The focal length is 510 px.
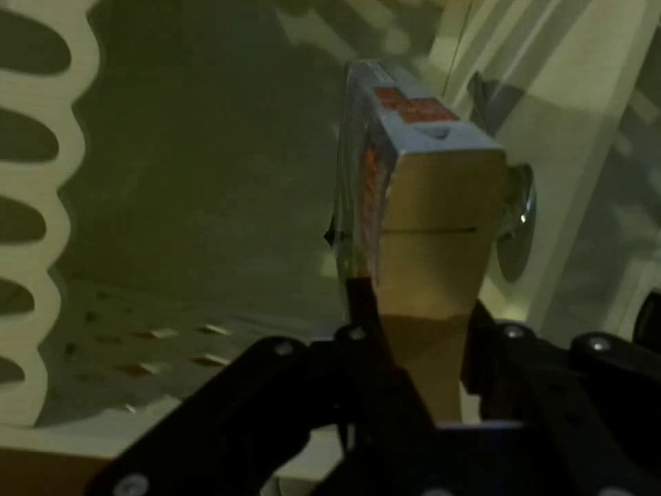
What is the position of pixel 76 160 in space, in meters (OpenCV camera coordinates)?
(-0.119, -0.041, 0.234)

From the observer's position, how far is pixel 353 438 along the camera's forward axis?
0.344ft

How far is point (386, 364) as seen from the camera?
10.8cm

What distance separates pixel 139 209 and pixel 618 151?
49.8 cm

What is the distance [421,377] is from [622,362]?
0.055 meters

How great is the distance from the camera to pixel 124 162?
45.4cm

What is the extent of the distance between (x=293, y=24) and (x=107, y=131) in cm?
19.3

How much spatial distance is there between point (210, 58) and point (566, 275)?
0.450 meters

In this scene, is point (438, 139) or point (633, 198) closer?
point (438, 139)

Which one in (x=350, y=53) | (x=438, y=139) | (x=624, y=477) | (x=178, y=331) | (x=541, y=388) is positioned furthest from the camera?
(x=350, y=53)

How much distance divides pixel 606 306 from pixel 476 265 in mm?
553

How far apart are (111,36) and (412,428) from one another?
1.484 feet

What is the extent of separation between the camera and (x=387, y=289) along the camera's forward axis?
0.138 metres

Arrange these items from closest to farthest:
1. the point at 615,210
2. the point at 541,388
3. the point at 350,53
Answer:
the point at 541,388
the point at 350,53
the point at 615,210

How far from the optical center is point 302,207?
50.1cm

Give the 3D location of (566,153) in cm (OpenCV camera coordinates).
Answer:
(14.4, -5.8, 31.3)

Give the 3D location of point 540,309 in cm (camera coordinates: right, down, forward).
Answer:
(12.7, 3.8, 31.1)

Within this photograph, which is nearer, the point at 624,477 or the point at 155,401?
the point at 624,477

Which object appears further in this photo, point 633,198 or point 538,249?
point 633,198

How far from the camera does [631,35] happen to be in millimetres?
300

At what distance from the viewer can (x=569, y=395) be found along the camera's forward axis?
0.096 m

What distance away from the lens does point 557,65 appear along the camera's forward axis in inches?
14.03

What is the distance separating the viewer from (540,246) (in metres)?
0.310
